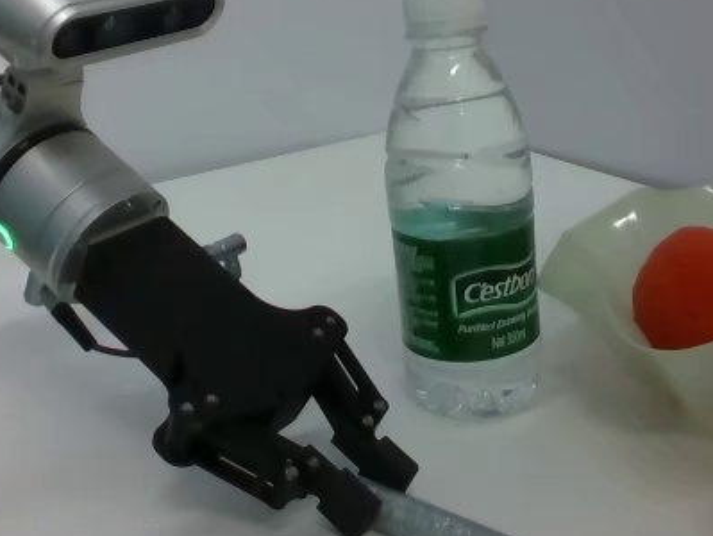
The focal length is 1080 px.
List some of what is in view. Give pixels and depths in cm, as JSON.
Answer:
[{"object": "bottle", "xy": [461, 233], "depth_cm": 42.2}, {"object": "plate", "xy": [613, 270], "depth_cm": 49.6}]

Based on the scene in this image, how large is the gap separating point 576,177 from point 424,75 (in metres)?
0.371

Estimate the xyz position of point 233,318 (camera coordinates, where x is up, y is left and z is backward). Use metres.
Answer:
(-0.018, 0.044, -0.384)

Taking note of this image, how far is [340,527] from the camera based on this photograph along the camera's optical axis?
379 mm

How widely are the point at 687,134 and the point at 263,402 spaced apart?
0.428 m

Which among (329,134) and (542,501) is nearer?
(542,501)

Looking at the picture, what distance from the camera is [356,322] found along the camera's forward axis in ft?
1.866

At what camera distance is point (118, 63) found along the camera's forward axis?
2.812 feet

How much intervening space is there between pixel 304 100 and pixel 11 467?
1.729 ft

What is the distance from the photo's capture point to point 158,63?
870mm

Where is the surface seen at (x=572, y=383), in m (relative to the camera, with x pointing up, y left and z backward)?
(-0.050, -0.095, -0.478)

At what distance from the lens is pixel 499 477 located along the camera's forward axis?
413mm

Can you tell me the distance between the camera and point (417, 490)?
41.1 cm

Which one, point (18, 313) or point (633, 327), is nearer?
point (633, 327)

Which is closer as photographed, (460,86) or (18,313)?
(460,86)

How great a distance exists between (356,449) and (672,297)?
0.143 meters

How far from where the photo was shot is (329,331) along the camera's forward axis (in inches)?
15.44

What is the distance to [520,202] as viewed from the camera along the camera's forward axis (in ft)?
1.407
